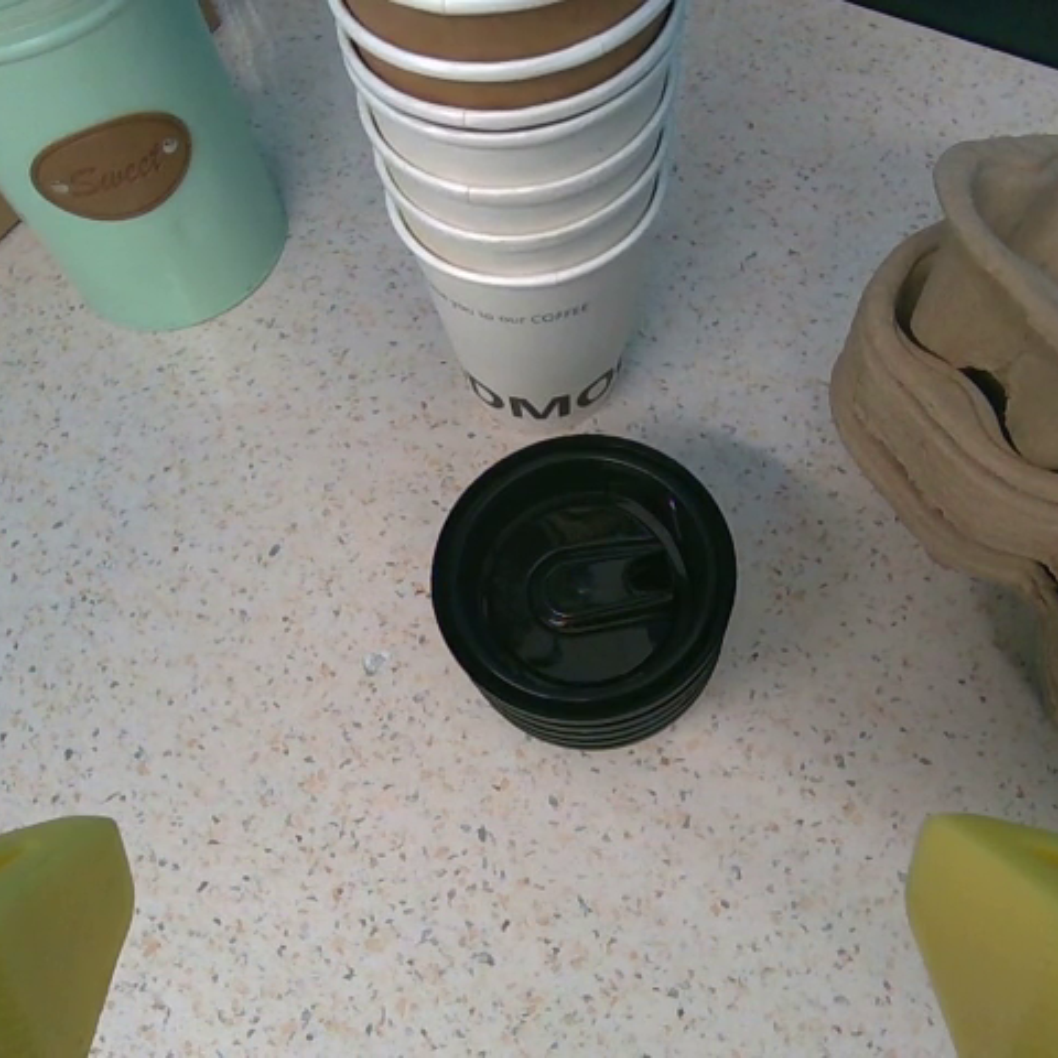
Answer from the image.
Q1. When the mint-green cup is dragged toward the photo's centre, which side of it trails, left or right?
A1. Left.

Q2. Working left-to-right across the frame, which of the top black lid and the mint-green cup gets handled last, the mint-green cup or the top black lid?
A2. The top black lid.

